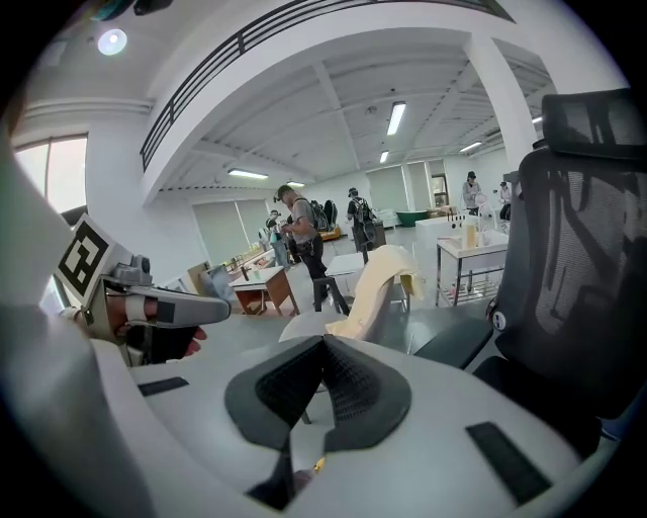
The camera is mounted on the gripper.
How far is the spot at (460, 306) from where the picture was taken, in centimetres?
It's roughly 103.5 cm from the lens.
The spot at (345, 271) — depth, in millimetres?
Depth: 1197 mm.
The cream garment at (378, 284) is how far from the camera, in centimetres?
The cream garment at (378, 284) sits about 37.7 cm away.
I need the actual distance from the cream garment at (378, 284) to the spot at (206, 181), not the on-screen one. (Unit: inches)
My estimate is 174.7 in.
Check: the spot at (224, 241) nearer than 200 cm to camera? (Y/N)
N
